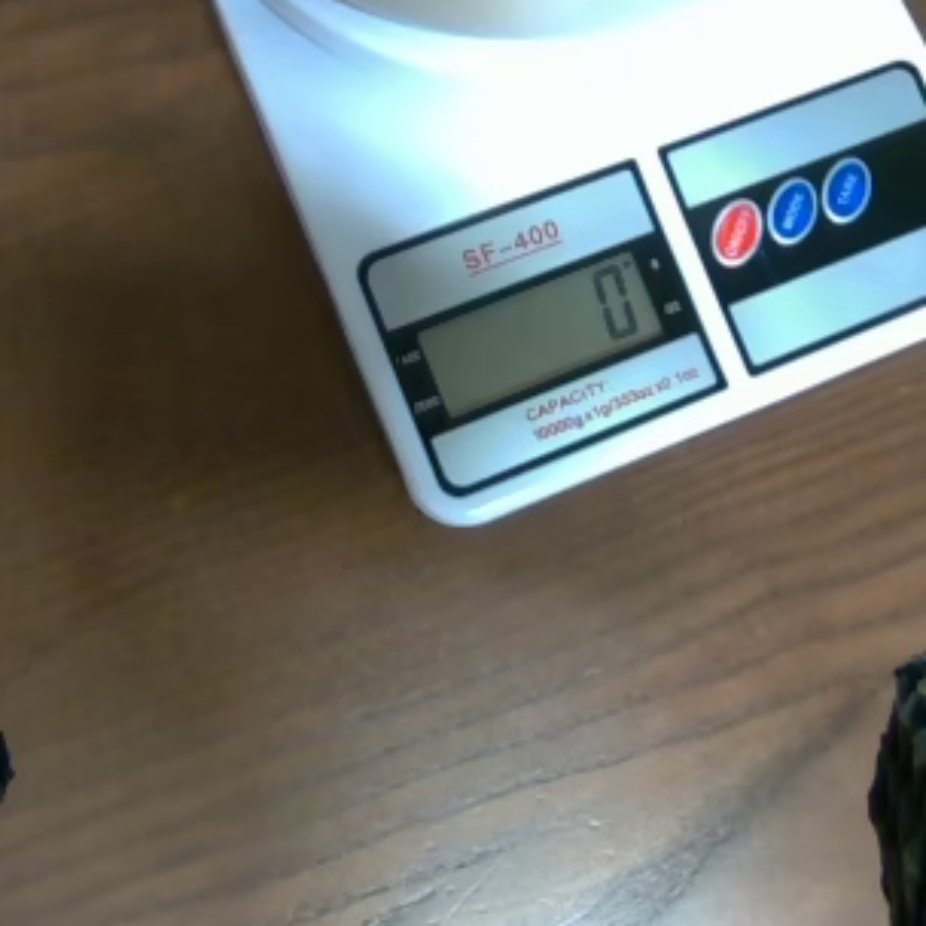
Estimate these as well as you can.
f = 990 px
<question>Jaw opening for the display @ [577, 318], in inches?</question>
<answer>About 0.8 inches</answer>
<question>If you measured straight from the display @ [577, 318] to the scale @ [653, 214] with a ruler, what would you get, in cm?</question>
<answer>About 3.0 centimetres</answer>
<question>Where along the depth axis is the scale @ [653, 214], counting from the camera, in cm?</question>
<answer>About 22.1 centimetres</answer>
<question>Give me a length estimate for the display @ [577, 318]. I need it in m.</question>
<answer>About 0.051 metres</answer>
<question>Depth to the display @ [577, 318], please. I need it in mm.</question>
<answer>About 217 millimetres</answer>
